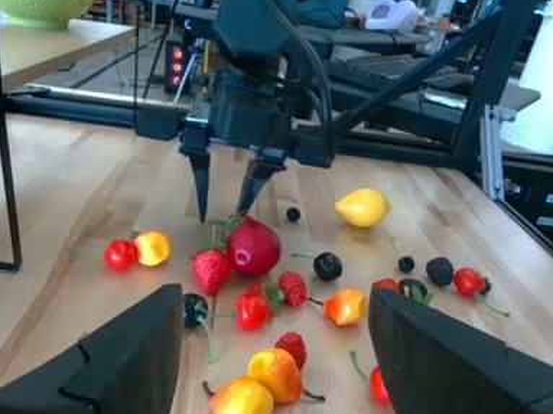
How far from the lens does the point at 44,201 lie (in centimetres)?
46.5

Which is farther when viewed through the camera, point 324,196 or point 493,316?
point 324,196

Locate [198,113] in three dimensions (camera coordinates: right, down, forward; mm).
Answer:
(-68, -80, 399)

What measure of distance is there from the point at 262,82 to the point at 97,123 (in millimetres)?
398

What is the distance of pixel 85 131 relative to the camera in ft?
2.100

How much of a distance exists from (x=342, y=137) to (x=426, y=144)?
5.71 inches

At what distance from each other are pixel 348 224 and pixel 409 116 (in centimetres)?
38.7

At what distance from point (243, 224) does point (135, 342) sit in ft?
1.144

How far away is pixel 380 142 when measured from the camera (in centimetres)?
80.1

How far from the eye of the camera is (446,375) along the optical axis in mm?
77

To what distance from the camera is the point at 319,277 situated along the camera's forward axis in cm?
43.6

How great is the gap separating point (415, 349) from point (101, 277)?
0.336 meters

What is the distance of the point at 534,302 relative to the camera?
465 millimetres

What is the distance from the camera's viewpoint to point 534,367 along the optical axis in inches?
2.76

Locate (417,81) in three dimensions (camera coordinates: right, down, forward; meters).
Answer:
(0.212, -0.190, 0.737)

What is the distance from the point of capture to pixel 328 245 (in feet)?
1.624

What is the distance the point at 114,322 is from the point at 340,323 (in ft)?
1.028

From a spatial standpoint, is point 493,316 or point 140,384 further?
point 493,316

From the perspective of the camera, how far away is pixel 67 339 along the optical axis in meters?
0.307

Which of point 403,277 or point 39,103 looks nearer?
point 403,277

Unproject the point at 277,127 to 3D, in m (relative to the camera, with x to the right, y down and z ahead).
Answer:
(0.000, -0.064, 0.384)

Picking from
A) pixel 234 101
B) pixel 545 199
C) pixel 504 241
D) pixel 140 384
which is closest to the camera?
pixel 140 384

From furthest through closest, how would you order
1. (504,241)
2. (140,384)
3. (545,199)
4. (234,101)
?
(545,199) > (504,241) > (234,101) > (140,384)
